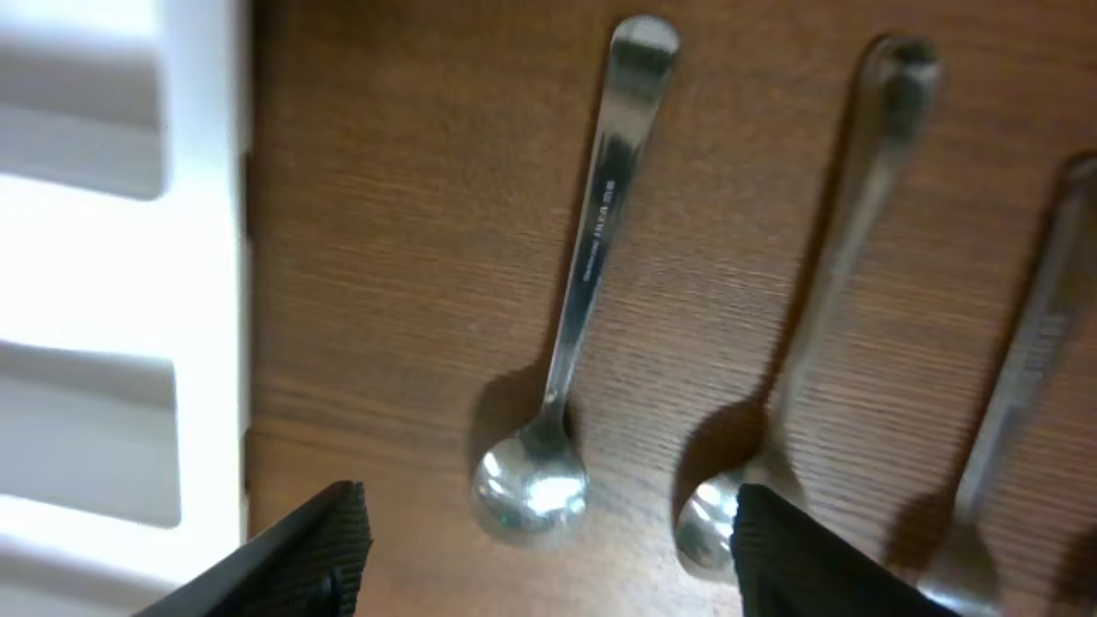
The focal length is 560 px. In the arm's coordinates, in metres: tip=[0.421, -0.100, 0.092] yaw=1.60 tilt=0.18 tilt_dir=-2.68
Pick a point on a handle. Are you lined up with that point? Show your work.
Handle: at (900, 69)
Where the gripper would land: (566, 333)
Error right in the image ~ 0.093 m
Error up in the image ~ 0.083 m
Image right, in the arm's axes = (cos(yaw), sin(yaw)) = (cos(1.60), sin(1.60)) = (-0.029, 1.000)
Image up, in the arm's axes = (-sin(yaw), cos(yaw)) = (-1.000, -0.029)
Move = error right * image right + error up * image up = 0.093 * (-0.029, 1.000) + 0.083 * (-1.000, -0.029) = (-0.086, 0.091) m
New position = tip + move = (0.421, -0.100) + (-0.086, 0.091) = (0.335, -0.009) m
Distance to move = sqrt((-0.086)**2 + 0.091**2) = 0.125 m
Lined up (within 0.02 m)? 0.125 >= 0.02, so no
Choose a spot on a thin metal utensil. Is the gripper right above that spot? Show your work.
Thin metal utensil: at (957, 583)
Where the gripper would land: (566, 333)
Error right in the image ~ 0.139 m
Error up in the image ~ -0.085 m
Image right, in the arm's axes = (cos(yaw), sin(yaw)) = (cos(1.60), sin(1.60)) = (-0.029, 1.000)
Image up, in the arm's axes = (-sin(yaw), cos(yaw)) = (-1.000, -0.029)
Move = error right * image right + error up * image up = 0.139 * (-0.029, 1.000) + (-0.085) * (-1.000, -0.029) = (0.081, 0.141) m
New position = tip + move = (0.421, -0.100) + (0.081, 0.141) = (0.502, 0.041) m
Distance to move = sqrt(0.081**2 + 0.141**2) = 0.163 m
Lined up (within 0.02 m)? 0.163 >= 0.02, so no
